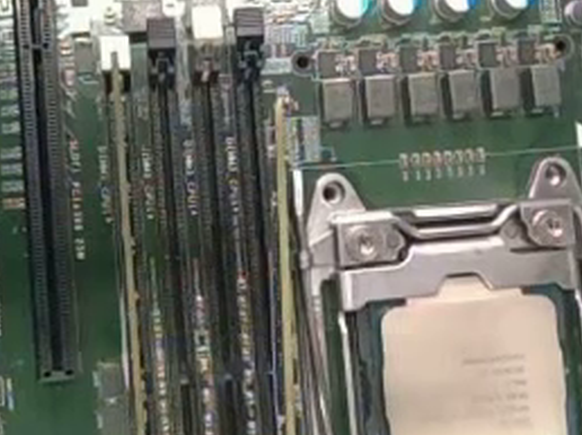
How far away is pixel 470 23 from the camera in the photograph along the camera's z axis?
22.3 centimetres

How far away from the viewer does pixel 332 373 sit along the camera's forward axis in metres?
0.216

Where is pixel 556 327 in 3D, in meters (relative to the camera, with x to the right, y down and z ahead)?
(0.063, 0.026, 0.219)

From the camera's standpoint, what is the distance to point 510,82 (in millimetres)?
218

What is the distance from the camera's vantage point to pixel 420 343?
0.214m

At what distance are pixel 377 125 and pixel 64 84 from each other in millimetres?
76

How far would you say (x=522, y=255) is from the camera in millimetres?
219

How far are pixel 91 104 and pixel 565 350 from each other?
5.09 inches

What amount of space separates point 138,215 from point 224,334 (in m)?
0.034

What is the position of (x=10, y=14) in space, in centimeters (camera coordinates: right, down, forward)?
(-6.7, -4.8, 20.6)

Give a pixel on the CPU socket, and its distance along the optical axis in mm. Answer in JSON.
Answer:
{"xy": [472, 370], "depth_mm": 216}

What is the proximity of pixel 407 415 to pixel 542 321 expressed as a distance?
0.039 metres

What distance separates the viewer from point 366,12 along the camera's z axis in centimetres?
21.5

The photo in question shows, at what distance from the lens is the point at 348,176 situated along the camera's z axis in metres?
0.218

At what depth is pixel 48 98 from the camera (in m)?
0.205
